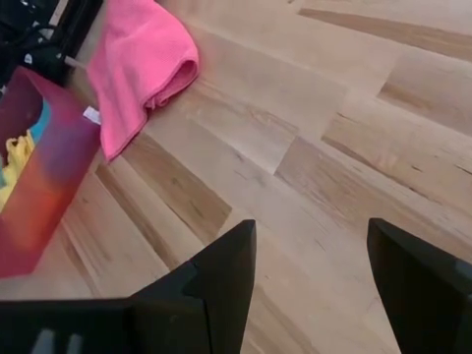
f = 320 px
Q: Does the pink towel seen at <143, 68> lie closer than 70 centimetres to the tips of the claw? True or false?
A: true
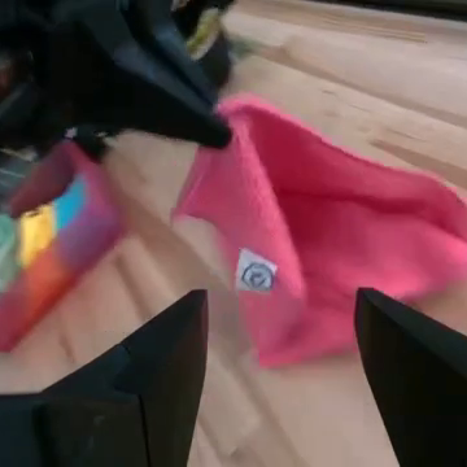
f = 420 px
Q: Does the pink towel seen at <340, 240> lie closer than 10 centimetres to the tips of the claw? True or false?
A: false
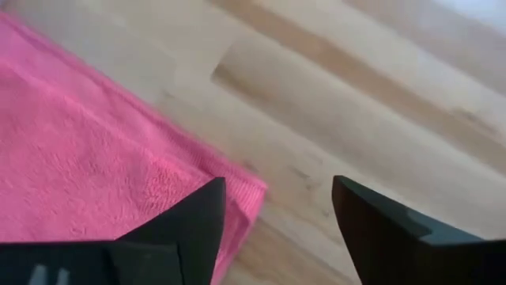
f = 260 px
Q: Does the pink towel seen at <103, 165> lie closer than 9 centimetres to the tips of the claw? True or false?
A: false
